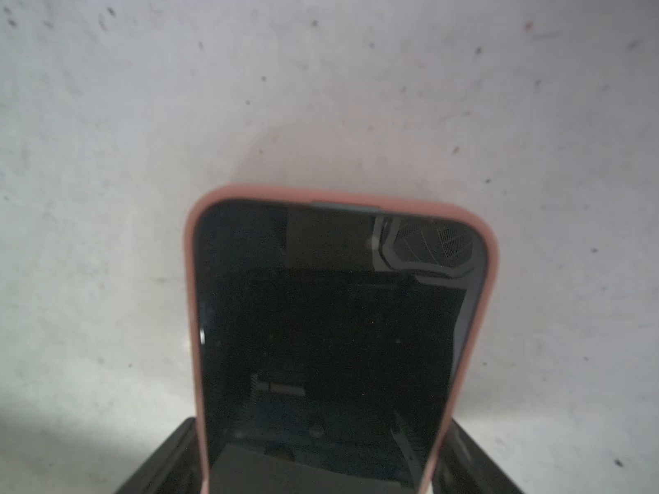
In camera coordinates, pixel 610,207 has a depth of 8 centimetres.
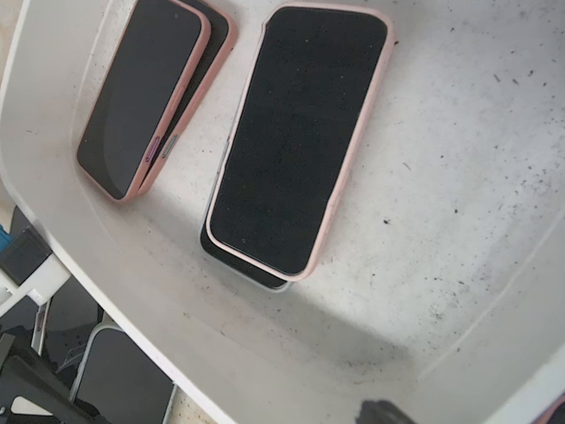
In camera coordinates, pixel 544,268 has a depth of 22 centimetres.
